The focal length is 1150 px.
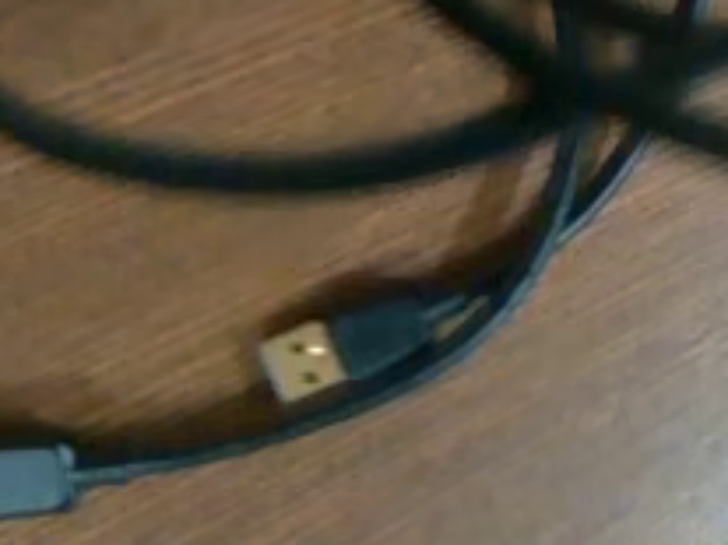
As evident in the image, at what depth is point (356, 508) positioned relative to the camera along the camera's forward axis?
0.730ft

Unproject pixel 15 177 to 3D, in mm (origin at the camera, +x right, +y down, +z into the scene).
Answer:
(-59, -16, 214)

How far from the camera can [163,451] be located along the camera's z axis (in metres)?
0.21

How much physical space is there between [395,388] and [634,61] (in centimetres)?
8.6

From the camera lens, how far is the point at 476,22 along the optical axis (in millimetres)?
231

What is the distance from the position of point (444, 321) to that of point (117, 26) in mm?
80

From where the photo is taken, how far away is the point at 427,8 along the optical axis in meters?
0.23

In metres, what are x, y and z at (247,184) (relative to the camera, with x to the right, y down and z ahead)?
(-0.020, -0.016, 0.222)

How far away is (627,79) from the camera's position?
0.24 metres

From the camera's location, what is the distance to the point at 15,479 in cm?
20.6

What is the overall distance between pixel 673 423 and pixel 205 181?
0.11 metres

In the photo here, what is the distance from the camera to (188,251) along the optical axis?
21.9 cm

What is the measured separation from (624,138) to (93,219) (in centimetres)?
10.5

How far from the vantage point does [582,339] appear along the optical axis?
23.4 centimetres

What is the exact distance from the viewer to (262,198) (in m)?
0.22

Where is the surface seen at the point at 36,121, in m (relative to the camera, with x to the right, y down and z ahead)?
(-0.055, -0.026, 0.214)

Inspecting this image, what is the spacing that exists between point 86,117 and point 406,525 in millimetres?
96
